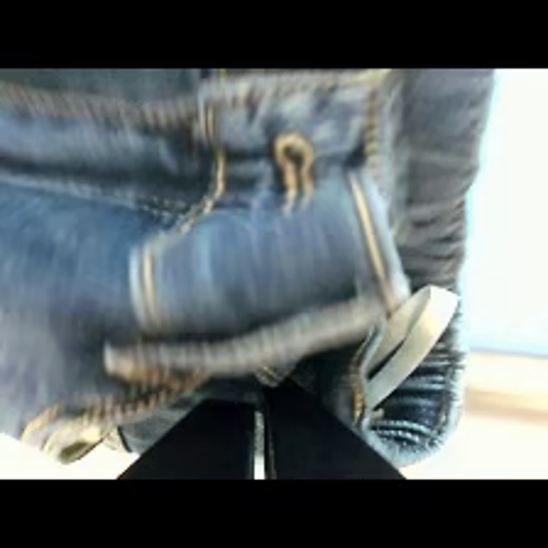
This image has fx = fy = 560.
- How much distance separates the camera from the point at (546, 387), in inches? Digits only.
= 7.1
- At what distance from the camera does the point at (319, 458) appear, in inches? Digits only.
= 4.1
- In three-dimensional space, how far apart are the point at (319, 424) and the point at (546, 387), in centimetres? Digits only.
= 10.4
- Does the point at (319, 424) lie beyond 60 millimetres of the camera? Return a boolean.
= true
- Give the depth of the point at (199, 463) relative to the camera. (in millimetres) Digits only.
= 104
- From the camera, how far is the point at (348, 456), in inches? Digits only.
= 4.1
